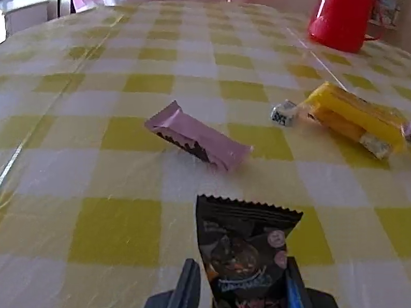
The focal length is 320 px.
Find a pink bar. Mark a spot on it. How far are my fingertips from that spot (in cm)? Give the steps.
Where the fingertips would meet: at (241, 272), depth: about 13.1 cm
Pink bar: at (199, 137), depth: about 24.4 cm
Forward = object depth - fingertip depth = 24.4 - 13.1 = 11.3 cm
Right of the fingertips: about -3.3 cm
Down from the fingertips: about -7.5 cm
Straight-line distance = sqrt(forward^2 + right^2 + down^2) = sqrt(11.3^2 + (-3.3)^2 + (-7.5)^2) = 14.0 cm
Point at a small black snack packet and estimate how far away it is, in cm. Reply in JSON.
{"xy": [246, 258], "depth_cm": 11.0}
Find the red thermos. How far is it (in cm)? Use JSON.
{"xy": [342, 2], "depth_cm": 60.0}
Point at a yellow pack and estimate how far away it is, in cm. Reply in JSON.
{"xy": [357, 116], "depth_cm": 31.0}
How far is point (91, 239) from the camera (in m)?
0.184
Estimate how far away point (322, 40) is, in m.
0.661
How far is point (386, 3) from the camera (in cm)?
114.8
